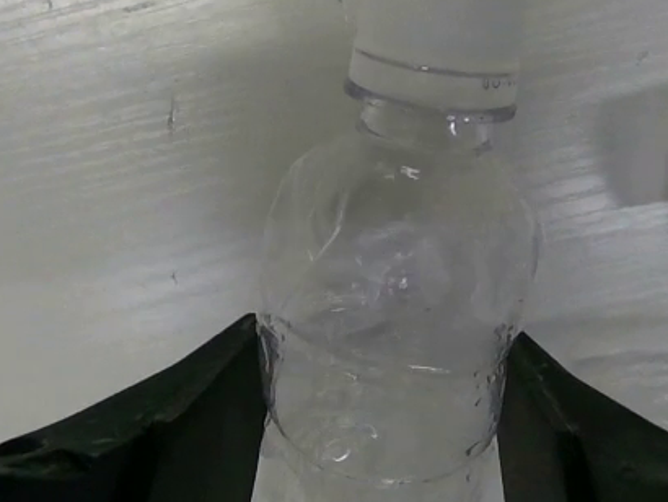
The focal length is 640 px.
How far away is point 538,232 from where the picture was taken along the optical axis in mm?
177

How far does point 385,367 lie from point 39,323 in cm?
10.0

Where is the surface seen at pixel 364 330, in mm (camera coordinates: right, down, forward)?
(7, 18, 148)

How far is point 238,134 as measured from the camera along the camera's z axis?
16.5 cm

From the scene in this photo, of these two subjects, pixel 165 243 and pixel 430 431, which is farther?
pixel 165 243

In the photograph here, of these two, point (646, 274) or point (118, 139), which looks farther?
point (646, 274)

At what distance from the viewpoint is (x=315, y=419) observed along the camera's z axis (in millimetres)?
154

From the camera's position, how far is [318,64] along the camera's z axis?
15.8 centimetres

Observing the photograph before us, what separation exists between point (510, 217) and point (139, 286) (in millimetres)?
102

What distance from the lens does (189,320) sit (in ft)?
0.615

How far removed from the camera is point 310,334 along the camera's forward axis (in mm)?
149

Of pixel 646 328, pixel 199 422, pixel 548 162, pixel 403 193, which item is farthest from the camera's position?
pixel 646 328

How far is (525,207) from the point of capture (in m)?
0.171

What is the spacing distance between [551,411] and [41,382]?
15.8 centimetres

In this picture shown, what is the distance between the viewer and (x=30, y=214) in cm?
17.3

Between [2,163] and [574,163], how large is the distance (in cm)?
14.7

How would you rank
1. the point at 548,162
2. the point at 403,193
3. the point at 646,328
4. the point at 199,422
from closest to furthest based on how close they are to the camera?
1. the point at 199,422
2. the point at 403,193
3. the point at 548,162
4. the point at 646,328

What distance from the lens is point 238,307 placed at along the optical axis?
0.610 ft

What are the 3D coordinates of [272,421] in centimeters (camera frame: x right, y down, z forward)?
(-1.4, 4.1, 15.6)

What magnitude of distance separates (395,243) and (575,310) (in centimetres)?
7.8

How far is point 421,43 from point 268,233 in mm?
62

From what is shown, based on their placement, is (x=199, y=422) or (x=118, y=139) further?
(x=118, y=139)

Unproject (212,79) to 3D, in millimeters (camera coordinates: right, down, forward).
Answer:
(-29, -41, 159)
